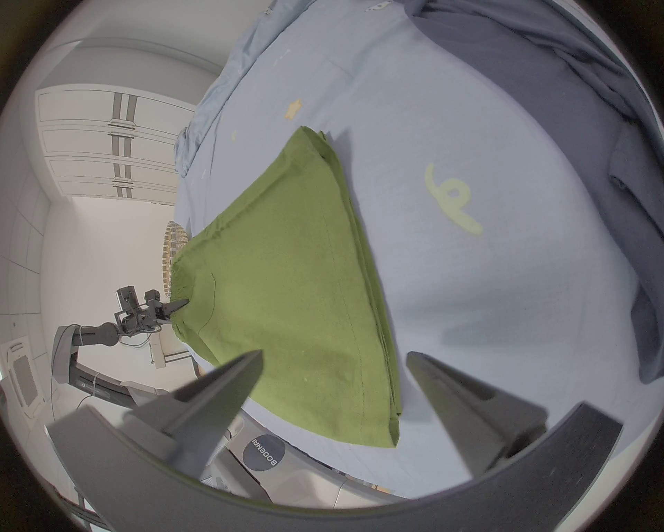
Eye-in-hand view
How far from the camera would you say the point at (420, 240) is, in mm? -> About 107 millimeters
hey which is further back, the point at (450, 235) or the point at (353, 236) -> The point at (353, 236)
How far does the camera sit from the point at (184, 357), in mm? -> About 2358 millimeters
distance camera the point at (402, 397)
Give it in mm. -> About 109 millimeters
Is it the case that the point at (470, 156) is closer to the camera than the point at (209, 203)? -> Yes
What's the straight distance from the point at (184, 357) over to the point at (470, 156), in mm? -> About 3849 millimeters
